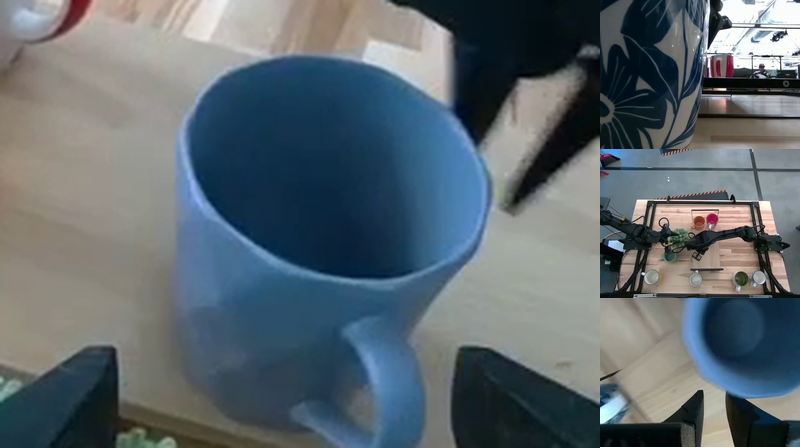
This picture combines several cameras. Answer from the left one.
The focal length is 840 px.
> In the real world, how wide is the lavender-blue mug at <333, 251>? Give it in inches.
2.9 inches
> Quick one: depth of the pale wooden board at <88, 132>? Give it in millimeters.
359 millimeters
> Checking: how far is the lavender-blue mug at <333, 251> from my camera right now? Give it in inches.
11.6 inches
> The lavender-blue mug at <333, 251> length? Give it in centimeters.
12.1 centimeters
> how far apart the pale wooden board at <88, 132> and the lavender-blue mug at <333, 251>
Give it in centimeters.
12.6 centimeters
